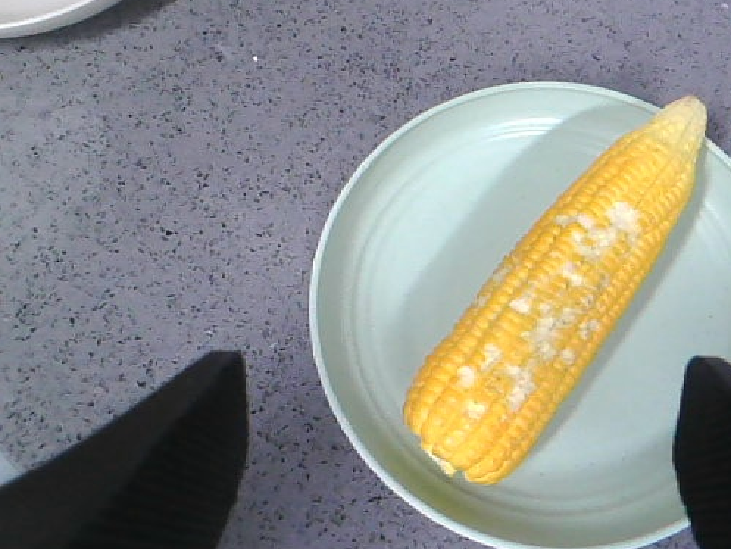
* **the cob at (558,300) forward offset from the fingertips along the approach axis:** 12.9 cm
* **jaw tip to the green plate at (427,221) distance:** 20.0 cm
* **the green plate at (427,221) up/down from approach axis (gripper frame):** 4.1 cm down
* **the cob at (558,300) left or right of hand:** Right
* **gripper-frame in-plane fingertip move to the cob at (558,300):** 3.2 cm right, 4.6 cm down
